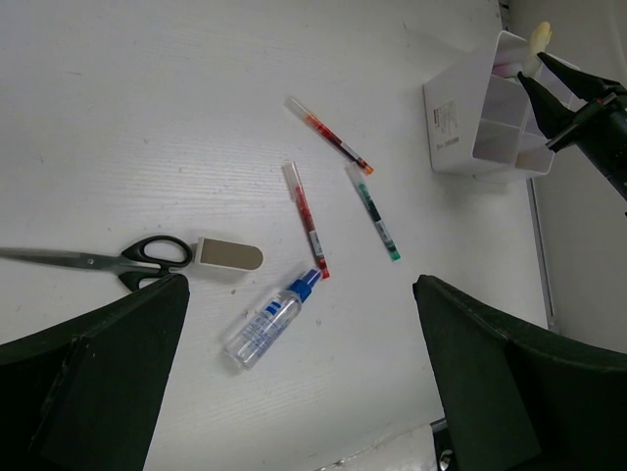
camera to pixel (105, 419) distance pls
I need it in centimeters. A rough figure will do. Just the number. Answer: 9
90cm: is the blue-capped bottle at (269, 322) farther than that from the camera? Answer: no
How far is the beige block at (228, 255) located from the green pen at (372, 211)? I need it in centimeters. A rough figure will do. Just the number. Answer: 21
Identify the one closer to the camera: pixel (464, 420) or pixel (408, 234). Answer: pixel (464, 420)
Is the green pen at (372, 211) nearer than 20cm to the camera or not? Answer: no
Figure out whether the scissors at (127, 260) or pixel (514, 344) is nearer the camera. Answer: pixel (514, 344)
